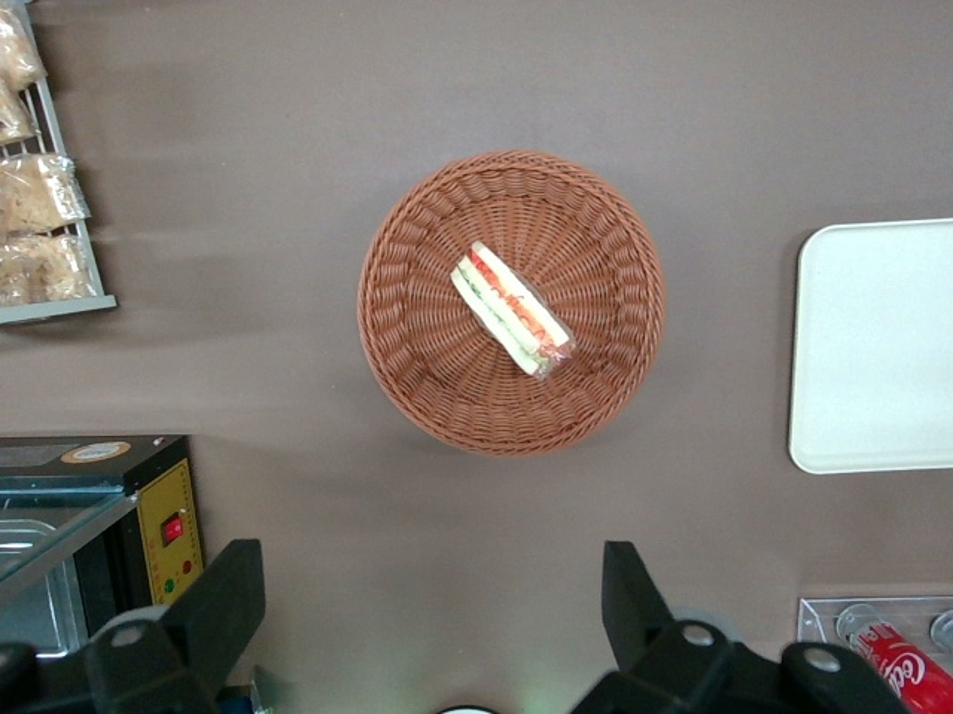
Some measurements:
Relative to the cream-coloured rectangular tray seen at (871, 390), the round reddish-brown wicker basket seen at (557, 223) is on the left in the image.
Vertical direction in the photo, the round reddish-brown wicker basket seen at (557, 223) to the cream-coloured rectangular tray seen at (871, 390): down.
